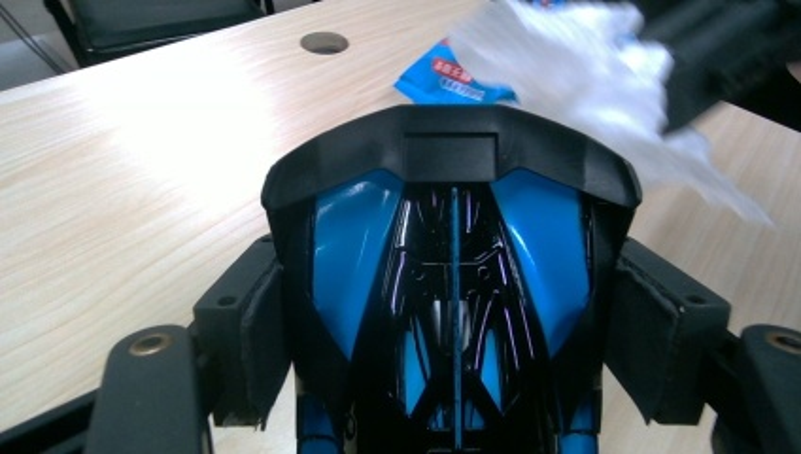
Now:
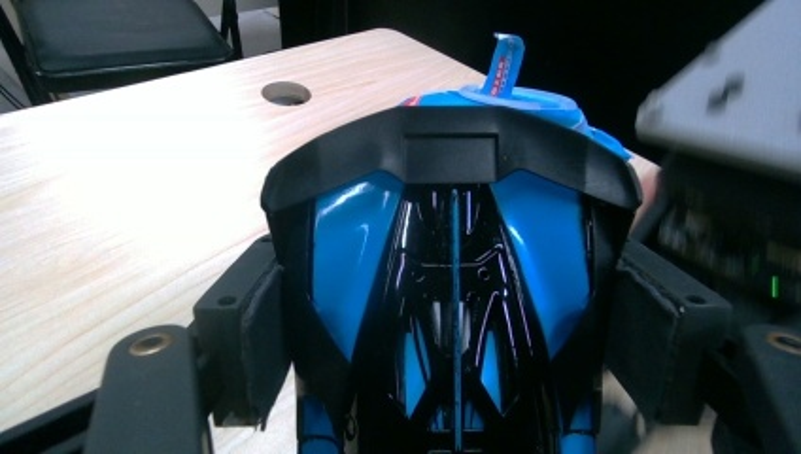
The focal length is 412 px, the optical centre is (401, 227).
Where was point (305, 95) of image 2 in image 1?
[342, 44]
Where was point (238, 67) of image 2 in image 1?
[275, 20]
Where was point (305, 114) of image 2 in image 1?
[342, 62]
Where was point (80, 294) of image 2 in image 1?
[143, 231]
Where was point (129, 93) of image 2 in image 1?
[173, 50]
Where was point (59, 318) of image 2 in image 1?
[127, 252]
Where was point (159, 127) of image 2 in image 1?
[203, 80]
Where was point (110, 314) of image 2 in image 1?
[171, 249]
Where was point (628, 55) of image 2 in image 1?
out of view
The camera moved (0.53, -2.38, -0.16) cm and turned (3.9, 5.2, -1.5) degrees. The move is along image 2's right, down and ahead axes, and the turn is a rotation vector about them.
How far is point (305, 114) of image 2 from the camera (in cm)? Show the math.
Same point in image 1: (342, 62)
Lens distortion: small
Without the rotation = (342, 62) rotated by (-3.9, -5.2, 1.5) degrees = (309, 89)
Parallax in y = 89 − 114 = -25 px
Pixels from centre = 89 − 227 = -138 px
Depth = (focal length × move down − pixels from centre × move ahead) ÷ parallax = (412 × (-2.38) − (-138) × (-0.16)) ÷ (-25) = (-980.56 − 22.08) ÷ (-25) = -1002.64 ÷ (-25) = 40.1 cm
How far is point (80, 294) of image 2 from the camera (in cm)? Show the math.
Same point in image 1: (143, 231)
Lens distortion: small
Without the rotation = (143, 231) rotated by (-3.9, -5.2, 1.5) degrees = (86, 253)
Parallax in y = 253 − 294 = -41 px
Pixels from centre = 253 − 227 = 26 px
Depth = (focal length × move down − pixels from centre × move ahead) ÷ parallax = (412 × (-2.38) − 26 × (-0.16)) ÷ (-41) = (-980.56 − (-4.16)) ÷ (-41) = -976.4 ÷ (-41) = 23.8 cm
